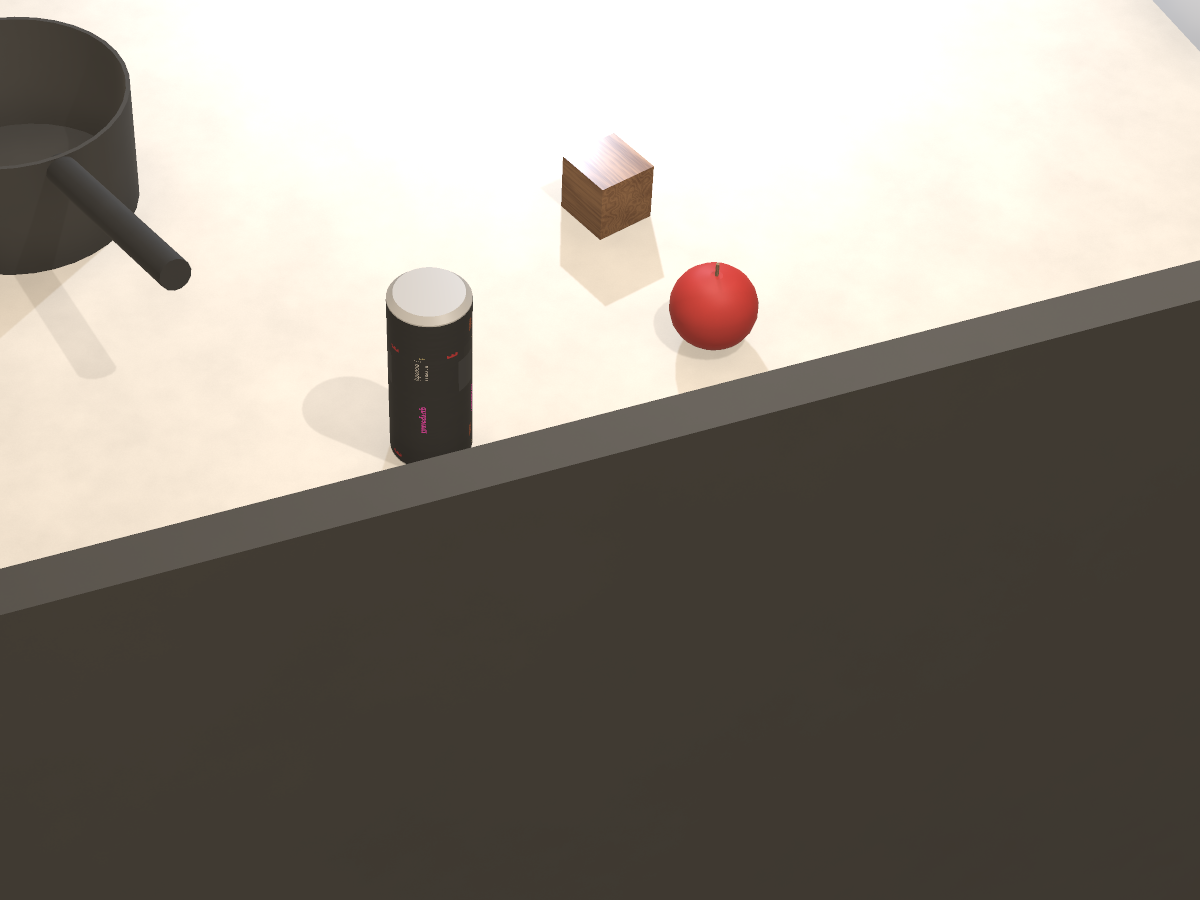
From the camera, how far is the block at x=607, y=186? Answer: approximately 1.73 m
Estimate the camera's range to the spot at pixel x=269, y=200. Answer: approximately 1.78 m
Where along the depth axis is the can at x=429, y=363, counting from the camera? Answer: approximately 1.52 m
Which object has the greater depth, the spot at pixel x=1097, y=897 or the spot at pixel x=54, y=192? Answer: the spot at pixel x=54, y=192
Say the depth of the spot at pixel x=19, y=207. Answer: approximately 1.67 m
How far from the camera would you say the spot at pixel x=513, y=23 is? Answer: approximately 1.94 m
